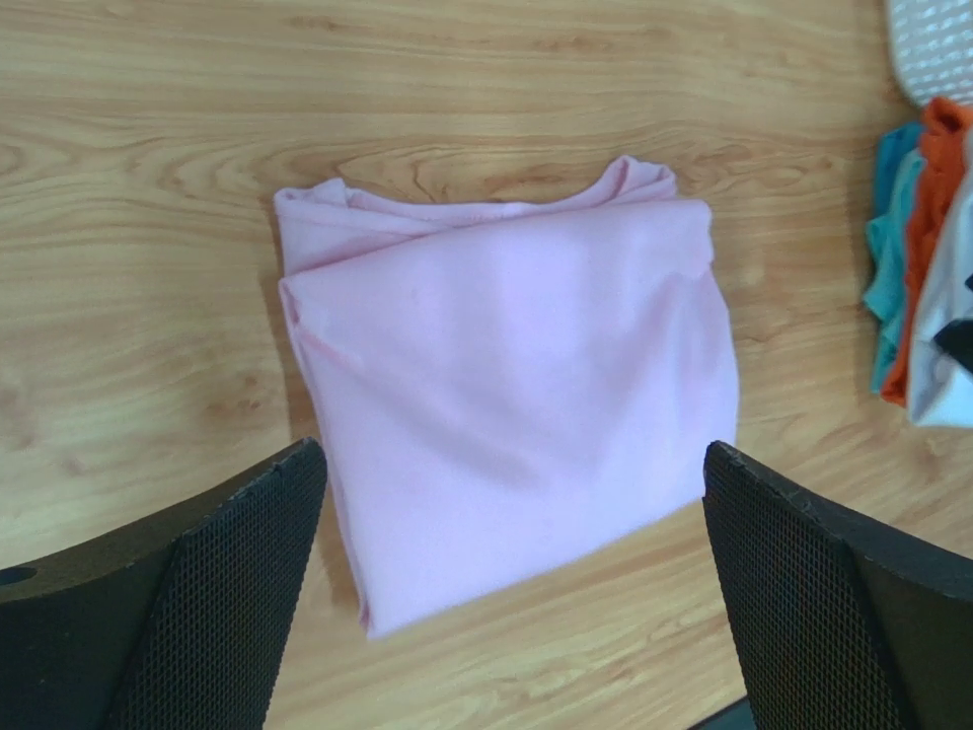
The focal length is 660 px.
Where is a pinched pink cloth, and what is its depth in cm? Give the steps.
Position in the image: (513, 333)
Endpoints: (484, 203), (564, 562)
Apparent size = √((564 − 484)² + (562 − 203)²) = 368 px
Real size ≈ 19.3 cm
Distance = focal length × real size / apparent size = 660 × 19.3 / 368 = 34.6 cm
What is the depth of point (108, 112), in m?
0.273
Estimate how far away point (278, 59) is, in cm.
30.4
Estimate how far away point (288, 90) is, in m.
0.307
